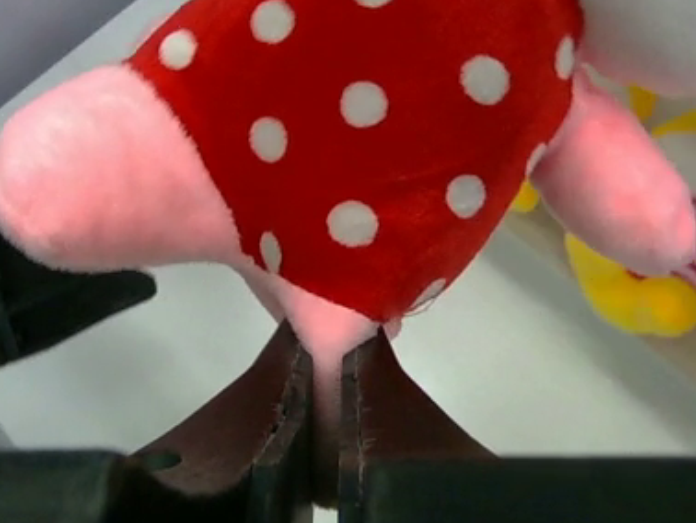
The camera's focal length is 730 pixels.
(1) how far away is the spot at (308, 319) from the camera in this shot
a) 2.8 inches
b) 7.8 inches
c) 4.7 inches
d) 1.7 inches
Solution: c) 4.7 inches
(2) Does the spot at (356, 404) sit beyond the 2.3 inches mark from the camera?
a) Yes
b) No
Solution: a) Yes
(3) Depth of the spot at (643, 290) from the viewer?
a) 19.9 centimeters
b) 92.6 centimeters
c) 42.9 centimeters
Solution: c) 42.9 centimeters
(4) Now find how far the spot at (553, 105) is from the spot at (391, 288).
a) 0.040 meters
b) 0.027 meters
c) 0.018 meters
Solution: a) 0.040 meters
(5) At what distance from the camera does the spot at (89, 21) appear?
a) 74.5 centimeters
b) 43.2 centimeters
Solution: a) 74.5 centimeters
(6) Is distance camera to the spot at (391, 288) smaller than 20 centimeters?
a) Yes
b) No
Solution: a) Yes
